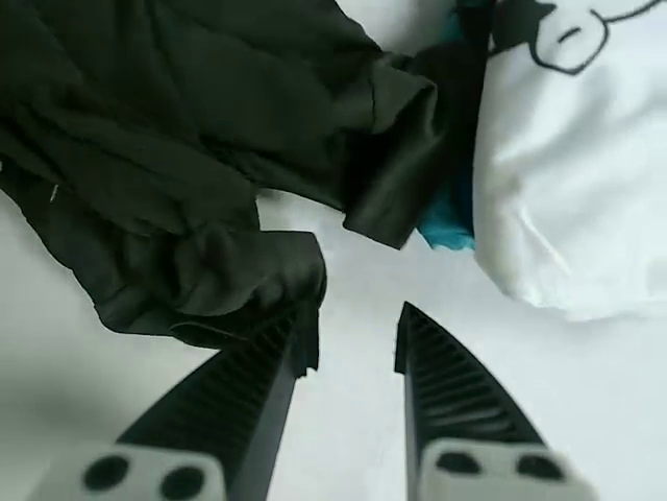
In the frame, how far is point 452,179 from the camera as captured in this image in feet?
0.70

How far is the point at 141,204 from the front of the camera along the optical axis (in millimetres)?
209

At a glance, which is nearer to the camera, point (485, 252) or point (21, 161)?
point (485, 252)

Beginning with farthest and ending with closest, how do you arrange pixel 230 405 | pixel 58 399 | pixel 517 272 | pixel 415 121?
pixel 58 399
pixel 415 121
pixel 517 272
pixel 230 405

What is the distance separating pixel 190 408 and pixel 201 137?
6.06 inches

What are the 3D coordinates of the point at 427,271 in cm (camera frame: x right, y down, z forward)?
(4.5, 1.1, 25.3)

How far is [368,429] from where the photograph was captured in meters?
0.26

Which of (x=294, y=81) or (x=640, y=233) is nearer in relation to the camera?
(x=640, y=233)

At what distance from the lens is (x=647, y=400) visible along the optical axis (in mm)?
272

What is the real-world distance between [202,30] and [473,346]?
21.0 cm

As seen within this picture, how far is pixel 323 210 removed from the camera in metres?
0.24

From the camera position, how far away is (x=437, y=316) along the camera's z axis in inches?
10.09

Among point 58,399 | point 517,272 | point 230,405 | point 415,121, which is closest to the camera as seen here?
point 230,405

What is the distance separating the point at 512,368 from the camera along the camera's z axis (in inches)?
10.37

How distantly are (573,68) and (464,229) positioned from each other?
7.7 cm

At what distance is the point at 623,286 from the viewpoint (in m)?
0.17

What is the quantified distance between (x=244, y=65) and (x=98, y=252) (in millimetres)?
109

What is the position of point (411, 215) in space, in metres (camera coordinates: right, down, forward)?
(0.032, -0.017, 0.222)

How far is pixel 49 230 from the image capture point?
217 millimetres

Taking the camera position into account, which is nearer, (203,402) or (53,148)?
(203,402)

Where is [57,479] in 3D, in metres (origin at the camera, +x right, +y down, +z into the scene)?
(-0.042, 0.033, 0.069)

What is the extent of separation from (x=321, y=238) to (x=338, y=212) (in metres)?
0.02

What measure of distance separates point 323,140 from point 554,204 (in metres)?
0.11
